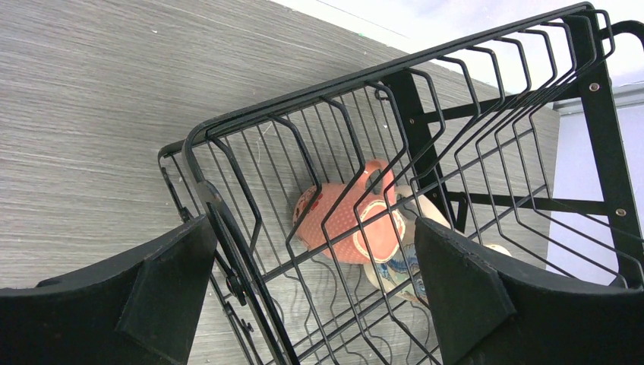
Prompt: The pink mug right of the gripper? Return a boolean.
Response: true

Prompt: So how far away from us is the pink mug in this picture?
Response: 0.298 m

